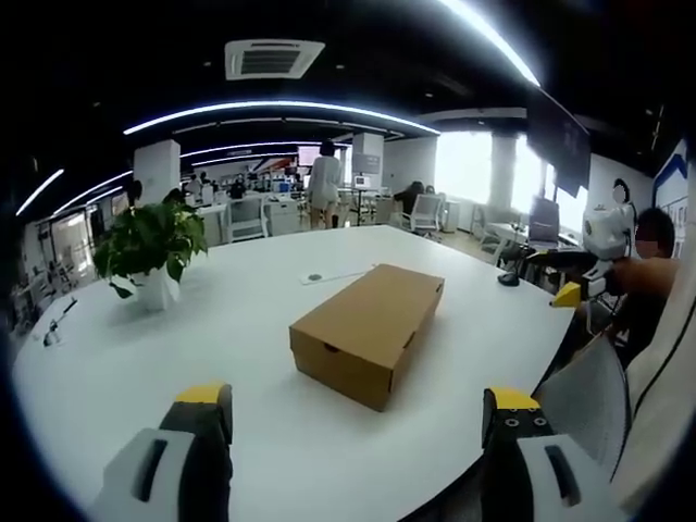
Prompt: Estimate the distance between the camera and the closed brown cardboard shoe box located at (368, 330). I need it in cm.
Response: The closed brown cardboard shoe box located at (368, 330) sits about 30.2 cm away.

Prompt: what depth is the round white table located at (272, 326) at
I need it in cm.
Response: That's 45.0 cm.

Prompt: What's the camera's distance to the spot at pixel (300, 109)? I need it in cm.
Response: Roughly 359.7 cm from the viewpoint.

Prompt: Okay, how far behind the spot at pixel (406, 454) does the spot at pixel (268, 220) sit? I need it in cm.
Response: Roughly 261.3 cm.

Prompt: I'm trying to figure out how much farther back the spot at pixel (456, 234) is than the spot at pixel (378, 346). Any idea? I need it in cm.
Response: That's about 398.5 cm.

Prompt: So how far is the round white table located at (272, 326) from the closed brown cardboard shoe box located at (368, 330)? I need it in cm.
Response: Best guess: 24.5 cm.

